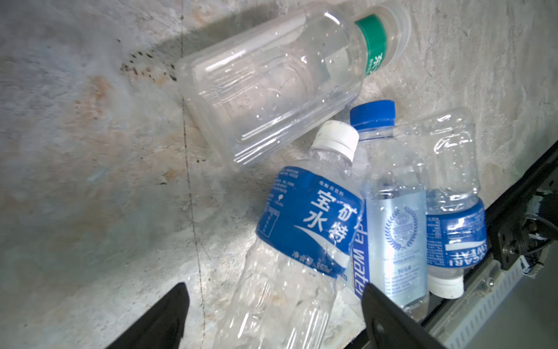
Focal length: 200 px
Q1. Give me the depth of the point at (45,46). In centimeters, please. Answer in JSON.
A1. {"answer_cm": 11.0}

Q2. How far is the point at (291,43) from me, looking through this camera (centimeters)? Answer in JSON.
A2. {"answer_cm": 10.2}

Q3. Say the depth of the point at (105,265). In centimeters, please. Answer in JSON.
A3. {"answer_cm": 12.6}

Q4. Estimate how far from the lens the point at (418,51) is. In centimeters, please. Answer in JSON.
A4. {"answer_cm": 20.9}

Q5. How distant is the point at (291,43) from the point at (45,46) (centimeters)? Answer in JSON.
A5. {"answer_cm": 13.8}

